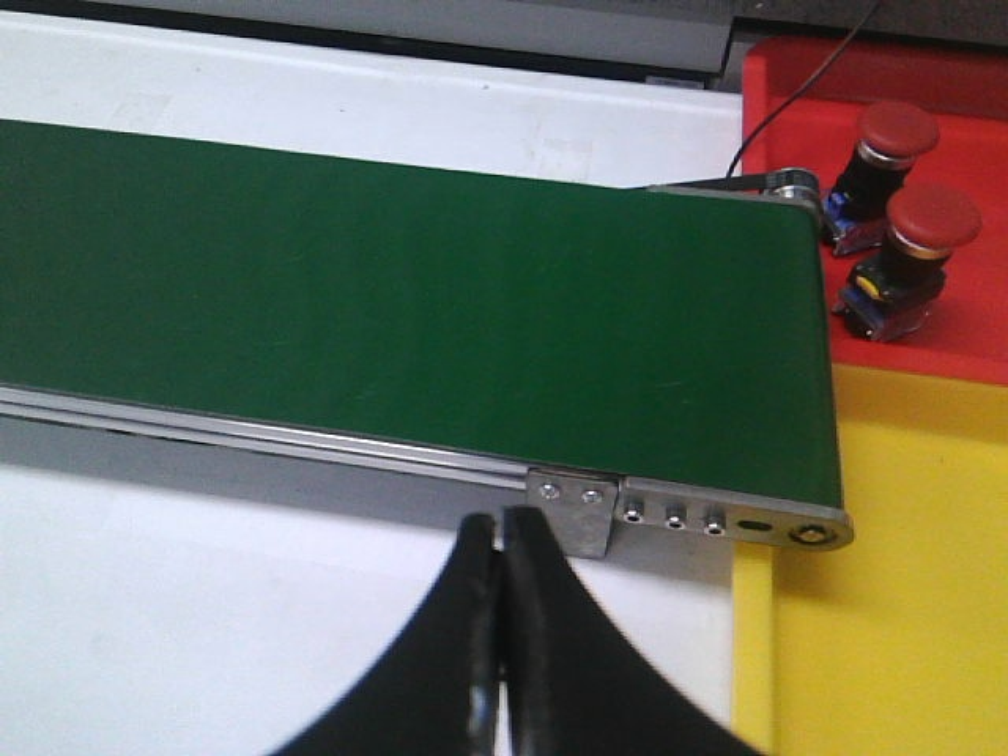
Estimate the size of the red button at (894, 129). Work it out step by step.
Physical span ≈ 3.6 cm
Edges: (859, 129), (937, 129)
Span in the image = 937 - 859 = 78 px
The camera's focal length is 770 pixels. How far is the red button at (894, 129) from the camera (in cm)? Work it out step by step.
Distance from the camera = focal length · physical span / span in the image = 770 · 3.6 / 78 = 35.5 cm
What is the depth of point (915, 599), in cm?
31.6
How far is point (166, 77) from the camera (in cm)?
53.4
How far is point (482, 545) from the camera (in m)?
0.100
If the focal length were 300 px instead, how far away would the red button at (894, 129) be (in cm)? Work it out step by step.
Distance from the camera = focal length · physical span / span in the image = 300 · 3.6 / 78 = 13.8 cm
